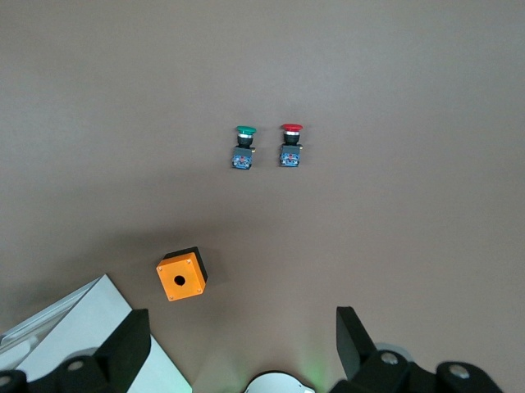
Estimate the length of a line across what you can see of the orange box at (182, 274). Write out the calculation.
True size ≈ 8.5 cm
Edge pixels: (161, 282), (203, 267)
Size in pixels = √((203 − 161)² + (282 − 267)²) = 45 px
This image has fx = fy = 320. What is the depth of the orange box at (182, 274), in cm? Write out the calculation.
Distance = focal length × true size ÷ size in pixels = 320 × 8.5 ÷ 45 = 60.4 cm
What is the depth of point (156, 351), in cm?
70.6
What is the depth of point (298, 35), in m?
0.572
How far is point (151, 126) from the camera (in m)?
0.613
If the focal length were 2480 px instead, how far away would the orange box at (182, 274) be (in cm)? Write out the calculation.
Distance = focal length × true size ÷ size in pixels = 2480 × 8.5 ÷ 45 = 468.4 cm
